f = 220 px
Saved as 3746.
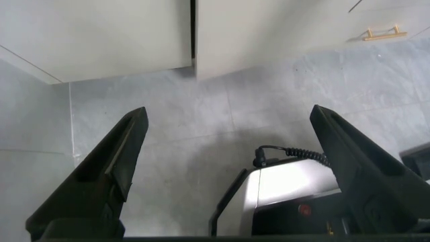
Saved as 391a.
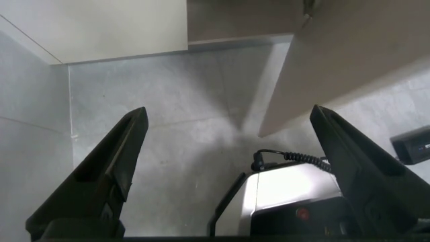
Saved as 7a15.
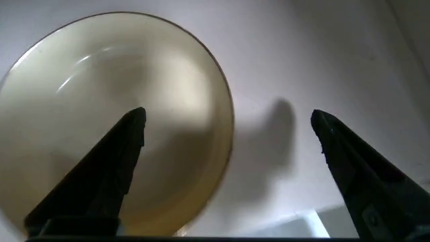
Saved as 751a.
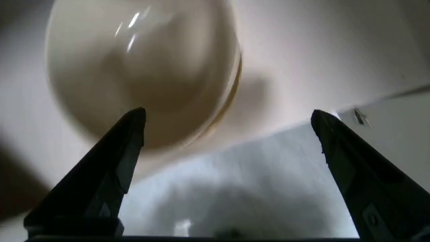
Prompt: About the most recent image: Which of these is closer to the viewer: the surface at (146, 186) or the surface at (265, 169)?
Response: The surface at (265, 169).

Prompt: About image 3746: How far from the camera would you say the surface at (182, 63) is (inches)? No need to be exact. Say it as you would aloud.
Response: Twenty-seven inches.

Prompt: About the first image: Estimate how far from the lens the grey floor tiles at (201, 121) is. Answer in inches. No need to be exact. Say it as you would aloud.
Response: Thirty-one inches.

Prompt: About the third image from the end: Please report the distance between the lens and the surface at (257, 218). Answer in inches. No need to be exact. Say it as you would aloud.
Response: Twenty-one inches.

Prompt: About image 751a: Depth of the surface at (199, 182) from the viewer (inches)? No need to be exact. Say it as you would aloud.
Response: Twenty-six inches.

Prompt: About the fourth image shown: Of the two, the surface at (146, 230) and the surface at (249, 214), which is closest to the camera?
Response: The surface at (249, 214).

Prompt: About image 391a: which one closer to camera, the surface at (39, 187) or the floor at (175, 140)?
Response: The surface at (39, 187).

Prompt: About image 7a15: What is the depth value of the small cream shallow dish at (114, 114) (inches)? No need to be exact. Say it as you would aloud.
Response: Seven inches.

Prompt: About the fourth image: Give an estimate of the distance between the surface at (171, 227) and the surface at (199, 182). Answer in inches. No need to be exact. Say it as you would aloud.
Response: Seven inches.

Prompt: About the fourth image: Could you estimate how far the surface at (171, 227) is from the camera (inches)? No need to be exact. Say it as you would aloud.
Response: Twenty-seven inches.

